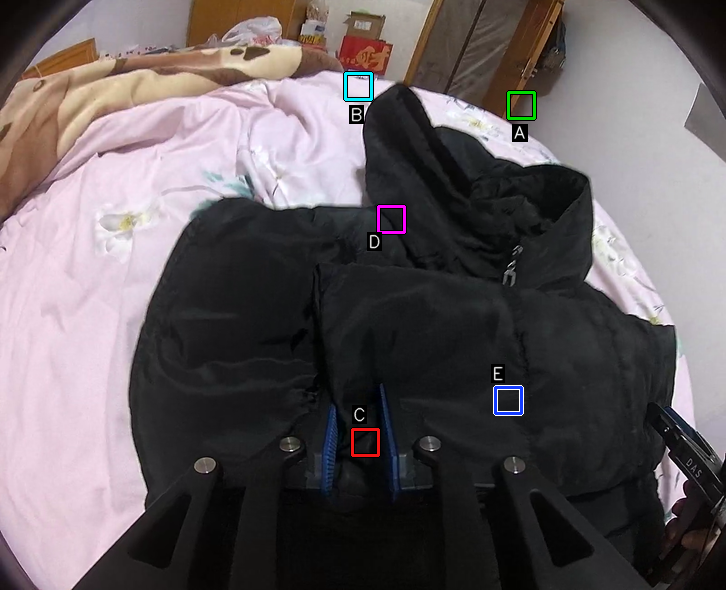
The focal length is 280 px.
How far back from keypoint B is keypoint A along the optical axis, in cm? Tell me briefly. by 104.1 cm
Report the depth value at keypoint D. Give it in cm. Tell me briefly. Depth: 21.3 cm.
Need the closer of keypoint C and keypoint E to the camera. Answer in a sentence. That's keypoint C.
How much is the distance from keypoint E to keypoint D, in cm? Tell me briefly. Approximately 15.8 cm.
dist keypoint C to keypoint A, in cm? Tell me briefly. approx 280.9 cm
